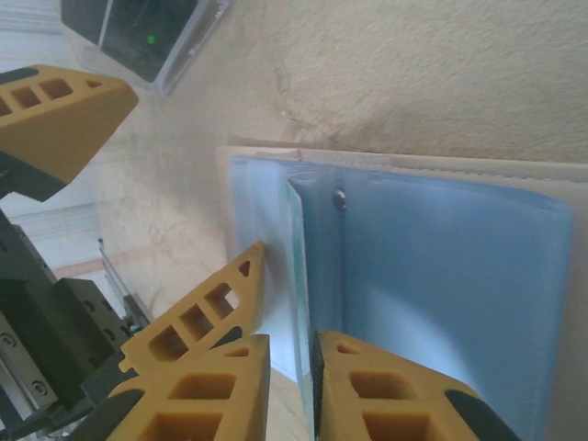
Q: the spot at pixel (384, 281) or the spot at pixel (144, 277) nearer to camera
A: the spot at pixel (384, 281)
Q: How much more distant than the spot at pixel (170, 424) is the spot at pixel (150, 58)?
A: 14.5 centimeters
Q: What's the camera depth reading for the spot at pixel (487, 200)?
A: 8.0 centimeters
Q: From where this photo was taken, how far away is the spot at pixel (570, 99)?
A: 6.8 centimeters
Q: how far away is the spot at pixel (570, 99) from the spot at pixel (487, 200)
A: 2.4 centimeters
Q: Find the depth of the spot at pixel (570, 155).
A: 6.9 centimeters
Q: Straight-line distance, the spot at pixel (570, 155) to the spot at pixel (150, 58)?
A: 20.7 centimeters
